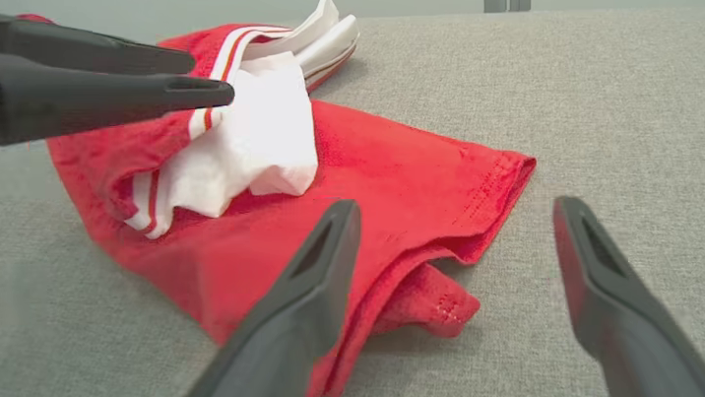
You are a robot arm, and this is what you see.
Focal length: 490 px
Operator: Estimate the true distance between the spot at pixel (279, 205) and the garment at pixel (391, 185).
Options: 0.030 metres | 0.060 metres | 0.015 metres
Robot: 0.060 metres
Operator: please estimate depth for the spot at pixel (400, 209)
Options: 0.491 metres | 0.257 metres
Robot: 0.257 metres
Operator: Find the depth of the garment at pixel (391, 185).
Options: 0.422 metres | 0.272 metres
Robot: 0.272 metres
